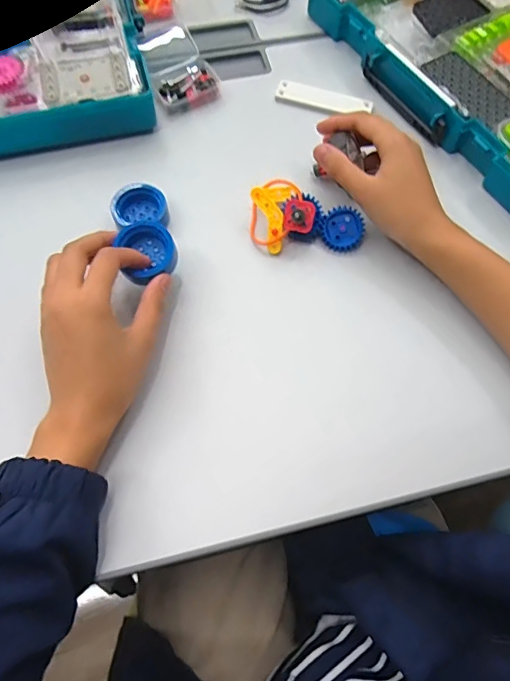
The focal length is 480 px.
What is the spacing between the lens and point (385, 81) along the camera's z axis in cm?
49.8

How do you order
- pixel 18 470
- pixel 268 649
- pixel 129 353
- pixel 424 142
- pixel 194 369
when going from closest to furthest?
pixel 18 470
pixel 129 353
pixel 194 369
pixel 268 649
pixel 424 142

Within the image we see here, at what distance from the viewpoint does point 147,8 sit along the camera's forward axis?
538 millimetres

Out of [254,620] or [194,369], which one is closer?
[194,369]

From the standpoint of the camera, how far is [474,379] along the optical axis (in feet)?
1.29

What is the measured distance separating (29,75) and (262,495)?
17.07 inches

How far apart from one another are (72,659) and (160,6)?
0.99 metres

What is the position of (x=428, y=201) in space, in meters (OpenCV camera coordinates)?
(0.140, -0.112, 0.390)

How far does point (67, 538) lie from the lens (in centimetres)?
29.6

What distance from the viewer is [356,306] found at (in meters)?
0.42

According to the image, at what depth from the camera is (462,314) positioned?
40.7 cm

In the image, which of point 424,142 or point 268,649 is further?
point 424,142

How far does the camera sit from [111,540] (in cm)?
33.8

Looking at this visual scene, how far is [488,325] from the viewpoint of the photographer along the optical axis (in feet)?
1.28

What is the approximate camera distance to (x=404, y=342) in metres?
0.41

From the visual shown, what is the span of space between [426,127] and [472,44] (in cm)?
10.3

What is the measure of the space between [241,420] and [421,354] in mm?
160

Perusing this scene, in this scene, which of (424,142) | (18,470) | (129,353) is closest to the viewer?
(18,470)

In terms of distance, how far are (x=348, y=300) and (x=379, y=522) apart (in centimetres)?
22.1

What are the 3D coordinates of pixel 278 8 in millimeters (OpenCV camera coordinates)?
(27, -388, 564)

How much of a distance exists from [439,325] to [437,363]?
34 millimetres

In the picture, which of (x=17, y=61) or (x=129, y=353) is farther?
(x=17, y=61)

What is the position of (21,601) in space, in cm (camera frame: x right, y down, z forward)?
(-13.6, 15.3, 28.2)
